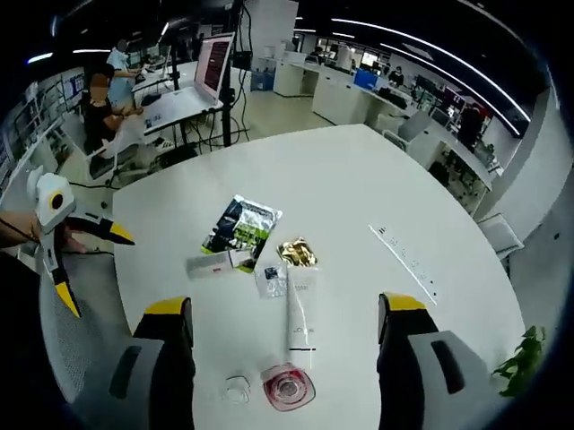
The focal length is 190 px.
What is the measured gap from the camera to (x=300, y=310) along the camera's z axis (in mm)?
282

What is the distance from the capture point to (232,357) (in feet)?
0.767

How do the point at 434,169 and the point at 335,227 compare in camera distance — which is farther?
the point at 434,169

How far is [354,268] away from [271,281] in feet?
0.575

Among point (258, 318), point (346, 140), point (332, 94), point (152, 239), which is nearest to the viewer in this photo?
point (258, 318)

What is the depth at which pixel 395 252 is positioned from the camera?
15.88 inches

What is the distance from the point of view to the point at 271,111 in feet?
8.289

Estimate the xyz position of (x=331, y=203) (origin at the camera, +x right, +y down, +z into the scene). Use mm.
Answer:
(119, -30, 474)

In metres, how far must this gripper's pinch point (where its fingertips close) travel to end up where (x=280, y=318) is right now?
0.203

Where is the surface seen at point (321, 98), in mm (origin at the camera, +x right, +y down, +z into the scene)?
(558, -1761, 2441)

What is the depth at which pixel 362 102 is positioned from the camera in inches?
82.08

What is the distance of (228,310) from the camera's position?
28.6 cm

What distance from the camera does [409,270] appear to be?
0.373 m

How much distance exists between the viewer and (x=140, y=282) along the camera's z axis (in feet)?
0.910

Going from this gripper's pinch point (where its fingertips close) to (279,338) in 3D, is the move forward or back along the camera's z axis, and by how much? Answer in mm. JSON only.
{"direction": "forward", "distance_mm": 139}

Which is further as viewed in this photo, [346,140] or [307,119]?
[307,119]

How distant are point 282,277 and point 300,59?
374.0cm

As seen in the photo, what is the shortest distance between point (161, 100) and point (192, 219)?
0.560 m

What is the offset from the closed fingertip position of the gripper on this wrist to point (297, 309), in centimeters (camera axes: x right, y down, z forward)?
(1.0, 10.0, 15.7)

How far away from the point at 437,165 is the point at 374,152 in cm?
301.6

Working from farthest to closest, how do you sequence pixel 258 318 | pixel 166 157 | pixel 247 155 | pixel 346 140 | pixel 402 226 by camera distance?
pixel 166 157 > pixel 346 140 > pixel 247 155 > pixel 402 226 > pixel 258 318

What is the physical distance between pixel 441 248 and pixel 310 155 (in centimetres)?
52.8

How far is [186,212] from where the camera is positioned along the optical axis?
397mm

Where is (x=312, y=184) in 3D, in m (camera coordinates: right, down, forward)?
(0.076, -0.083, 0.511)

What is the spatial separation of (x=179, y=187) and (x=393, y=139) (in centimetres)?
180.4

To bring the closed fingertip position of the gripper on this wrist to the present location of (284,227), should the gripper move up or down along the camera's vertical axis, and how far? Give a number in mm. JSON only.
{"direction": "up", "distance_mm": 30}
